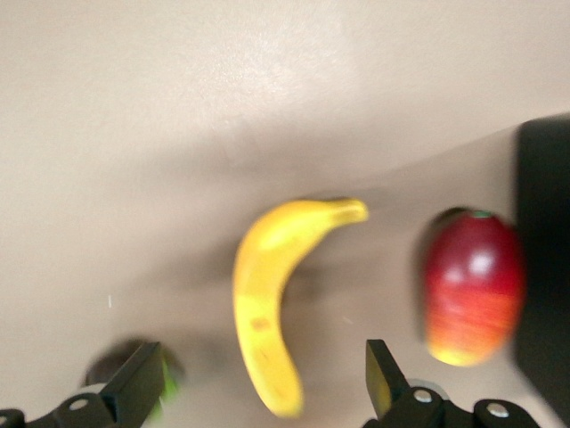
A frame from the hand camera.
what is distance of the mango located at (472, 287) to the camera 0.224 m
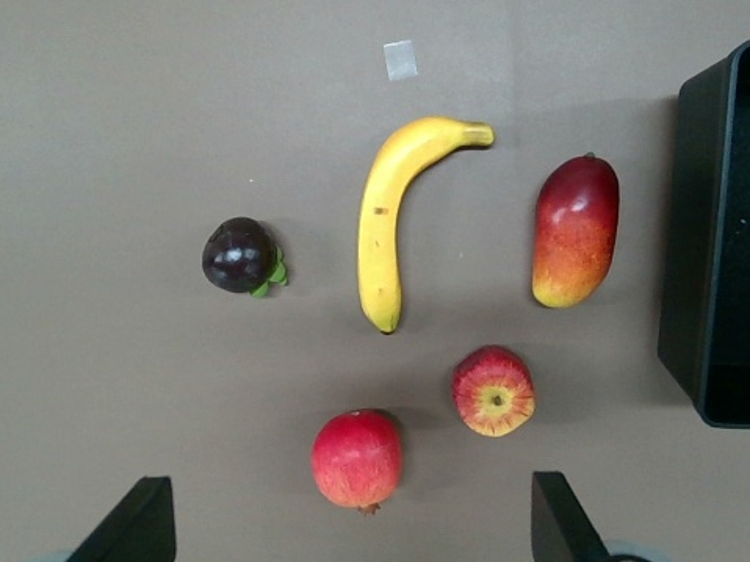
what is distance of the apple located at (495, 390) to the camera 0.476 m
